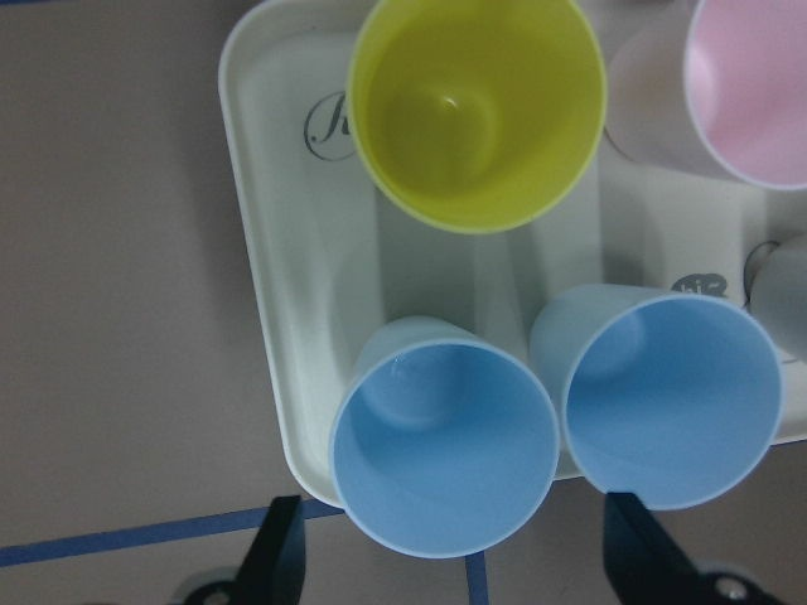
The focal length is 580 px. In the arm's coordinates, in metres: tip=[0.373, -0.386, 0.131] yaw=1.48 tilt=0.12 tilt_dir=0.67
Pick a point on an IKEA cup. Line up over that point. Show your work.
IKEA cup: pixel (444, 451)
Going straight down, the gripper lands at: (413, 380)
Gap right in the image ≈ 0.010 m
Gap up in the image ≈ -0.023 m
Image right, in the arm's axes = (cos(yaw), sin(yaw)) = (cos(1.48), sin(1.48)) = (0.091, 0.996)
Image up, in the arm's axes = (-sin(yaw), cos(yaw)) = (-0.996, 0.091)
Move = gap right * image right + gap up * image up = 0.010 * (0.091, 0.996) + (-0.023) * (-0.996, 0.091) = (0.024, 0.008) m
Target = tip + move = (0.373, -0.386) + (0.024, 0.008) = (0.397, -0.378) m
Distance to move = sqrt(0.024^2 + 0.008^2) = 0.025 m
Lined up before the move (within 0.02 m)? 0.025 >= 0.02, so no
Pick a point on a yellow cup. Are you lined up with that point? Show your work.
Yellow cup: pixel (477, 107)
Going straight down, the gripper lands at: (413, 380)
Gap right in the image ≈ 0.026 m
Gap up in the image ≈ 0.122 m
Image right, in the arm's axes = (cos(yaw), sin(yaw)) = (cos(1.48), sin(1.48)) = (0.091, 0.996)
Image up, in the arm's axes = (-sin(yaw), cos(yaw)) = (-0.996, 0.091)
Move = gap right * image right + gap up * image up = 0.026 * (0.091, 0.996) + 0.122 * (-0.996, 0.091) = (-0.119, 0.037) m
Target = tip + move = (0.373, -0.386) + (-0.119, 0.037) = (0.254, -0.349) m
Distance to move = sqrt((-0.119)^2 + 0.037^2) = 0.125 m
Lined up (within 0.02 m)? 0.125 >= 0.02, so no
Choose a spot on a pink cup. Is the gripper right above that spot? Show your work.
Pink cup: pixel (749, 90)
Going straight down, the gripper lands at: (413, 380)
Gap right in the image ≈ 0.137 m
Gap up in the image ≈ 0.128 m
Image right, in the arm's axes = (cos(yaw), sin(yaw)) = (cos(1.48), sin(1.48)) = (0.091, 0.996)
Image up, in the arm's axes = (-sin(yaw), cos(yaw)) = (-0.996, 0.091)
Move = gap right * image right + gap up * image up = 0.137 * (0.091, 0.996) + 0.128 * (-0.996, 0.091) = (-0.115, 0.148) m
Target = tip + move = (0.373, -0.386) + (-0.115, 0.148) = (0.258, -0.238) m
Distance to move = sqrt((-0.115)^2 + 0.148^2) = 0.187 m
Lined up (within 0.02 m)? 0.187 >= 0.02, so no
